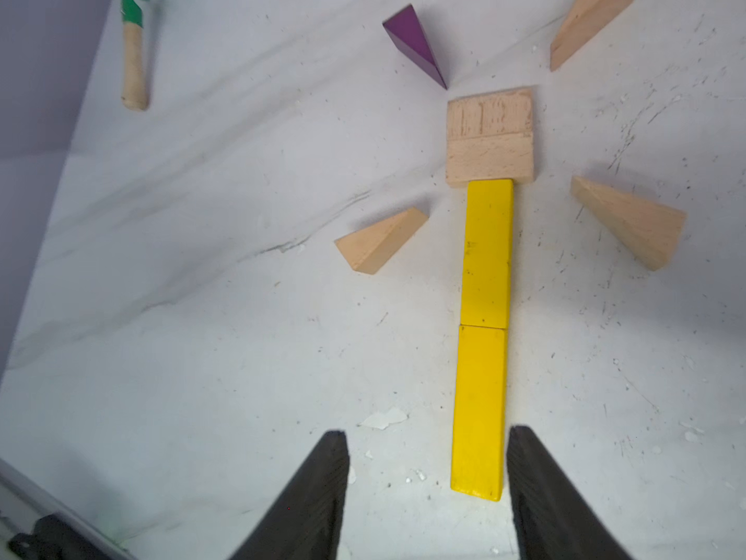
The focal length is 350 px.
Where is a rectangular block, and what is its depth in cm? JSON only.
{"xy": [480, 386], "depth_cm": 21.8}
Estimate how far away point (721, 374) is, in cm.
19.1
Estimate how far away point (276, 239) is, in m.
0.313
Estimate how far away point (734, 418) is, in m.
0.185
